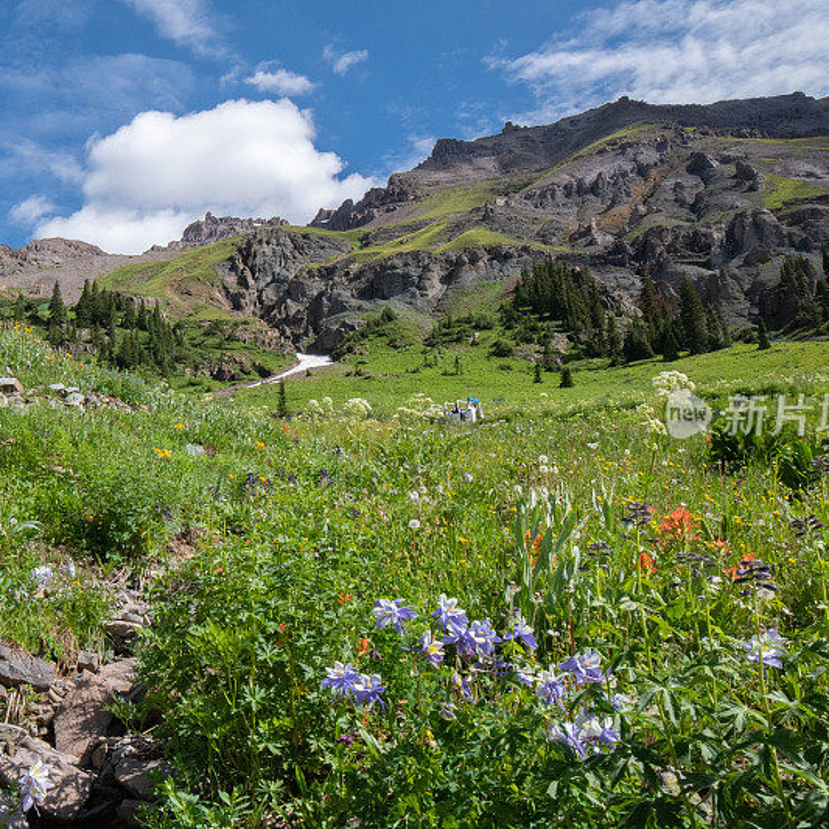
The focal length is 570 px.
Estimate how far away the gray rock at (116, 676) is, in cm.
369.1
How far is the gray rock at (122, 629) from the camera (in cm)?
428.5
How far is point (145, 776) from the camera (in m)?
2.694
